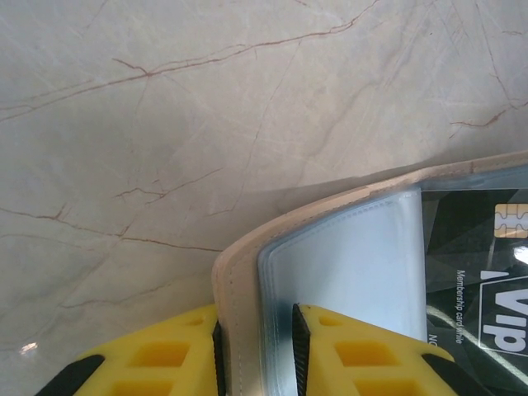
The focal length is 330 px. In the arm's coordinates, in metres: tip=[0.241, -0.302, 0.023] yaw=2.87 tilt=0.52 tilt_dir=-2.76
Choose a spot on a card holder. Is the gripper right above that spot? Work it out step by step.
Card holder: at (346, 239)
Spot straight below the gripper: (260, 319)
Offset right in the picture ≈ 0.032 m
Offset up in the picture ≈ 0.019 m
Picture right, in the arm's axes = (cos(yaw), sin(yaw)) = (cos(2.87), sin(2.87)) = (-0.963, 0.268)
Picture up, in the arm's axes = (-sin(yaw), cos(yaw)) = (-0.268, -0.963)
Move = offset right · picture right + offset up · picture up = 0.032 · (-0.963, 0.268) + 0.019 · (-0.268, -0.963) = (-0.036, -0.010) m
New position = tip + move = (0.241, -0.302) + (-0.036, -0.010) = (0.205, -0.312) m
Distance to move = √((-0.036)² + (-0.010)²) = 0.037 m
Lined up (within 0.02 m)? 0.037 ≥ 0.02, so no
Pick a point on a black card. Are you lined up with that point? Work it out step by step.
Black card: at (483, 272)
Spot straight below the gripper: (260, 319)
Offset right in the picture ≈ 0.078 m
Offset up in the picture ≈ 0.005 m
Picture right, in the arm's axes = (cos(yaw), sin(yaw)) = (cos(2.87), sin(2.87)) = (-0.963, 0.268)
Picture up, in the arm's axes = (-sin(yaw), cos(yaw)) = (-0.268, -0.963)
Move = offset right · picture right + offset up · picture up = 0.078 · (-0.963, 0.268) + 0.005 · (-0.268, -0.963) = (-0.076, 0.016) m
New position = tip + move = (0.241, -0.302) + (-0.076, 0.016) = (0.165, -0.286) m
Distance to move = √((-0.076)² + 0.016²) = 0.078 m
Lined up (within 0.02 m)? 0.078 ≥ 0.02, so no
